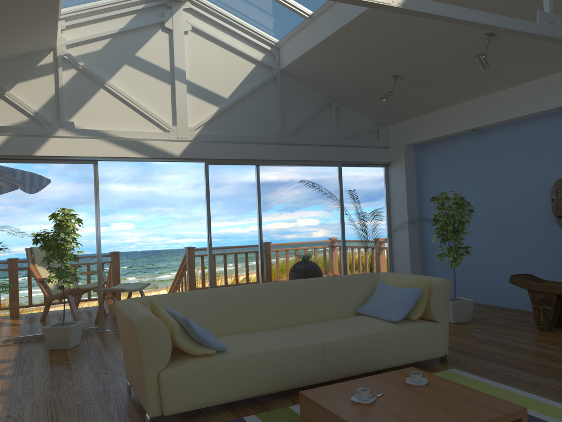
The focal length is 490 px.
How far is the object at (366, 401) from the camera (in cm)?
249.6
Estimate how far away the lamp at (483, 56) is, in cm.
475.0
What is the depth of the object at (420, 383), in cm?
272.1
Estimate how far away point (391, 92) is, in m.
5.939
